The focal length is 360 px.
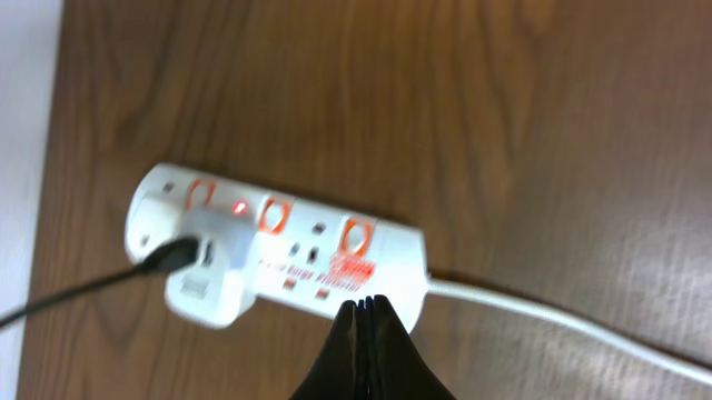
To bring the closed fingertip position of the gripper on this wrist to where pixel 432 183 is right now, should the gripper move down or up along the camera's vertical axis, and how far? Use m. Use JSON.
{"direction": "up", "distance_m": 0.044}

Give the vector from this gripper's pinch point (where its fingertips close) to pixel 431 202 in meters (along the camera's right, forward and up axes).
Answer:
(0.051, 0.141, 0.032)

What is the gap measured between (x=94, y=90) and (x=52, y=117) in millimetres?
45

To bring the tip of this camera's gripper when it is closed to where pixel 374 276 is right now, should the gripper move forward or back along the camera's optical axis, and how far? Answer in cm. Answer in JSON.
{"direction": "forward", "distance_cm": 12.4}

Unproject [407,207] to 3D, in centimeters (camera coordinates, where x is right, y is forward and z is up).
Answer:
(3.6, 23.9, -0.6)

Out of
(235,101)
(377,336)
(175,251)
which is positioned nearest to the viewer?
(377,336)

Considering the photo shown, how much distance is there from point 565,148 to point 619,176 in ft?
0.11

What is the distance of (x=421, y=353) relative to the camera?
0.793 feet

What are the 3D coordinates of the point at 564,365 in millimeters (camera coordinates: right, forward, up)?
(133, 224, -105)

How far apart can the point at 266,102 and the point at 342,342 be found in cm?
21.5

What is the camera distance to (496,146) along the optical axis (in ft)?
0.74

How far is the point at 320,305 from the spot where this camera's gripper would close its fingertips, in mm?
138

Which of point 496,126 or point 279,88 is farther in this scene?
point 279,88

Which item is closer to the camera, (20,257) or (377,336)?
(377,336)

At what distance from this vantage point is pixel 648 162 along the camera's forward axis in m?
0.21

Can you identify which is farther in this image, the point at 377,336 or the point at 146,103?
the point at 146,103

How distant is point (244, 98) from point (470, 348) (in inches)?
9.08

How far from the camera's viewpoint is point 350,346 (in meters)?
0.07

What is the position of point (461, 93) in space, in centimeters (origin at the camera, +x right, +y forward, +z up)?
(6.9, 22.9, 6.6)

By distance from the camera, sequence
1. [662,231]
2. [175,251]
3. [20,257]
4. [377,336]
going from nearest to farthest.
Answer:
1. [377,336]
2. [175,251]
3. [662,231]
4. [20,257]

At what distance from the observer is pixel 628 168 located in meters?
0.21

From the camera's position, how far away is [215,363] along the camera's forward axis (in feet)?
0.89

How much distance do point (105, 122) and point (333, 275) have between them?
22.0cm

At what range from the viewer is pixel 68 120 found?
288mm

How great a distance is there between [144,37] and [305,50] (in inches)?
5.12

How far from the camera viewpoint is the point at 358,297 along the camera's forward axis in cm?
22.1

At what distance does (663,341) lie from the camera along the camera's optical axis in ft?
0.69
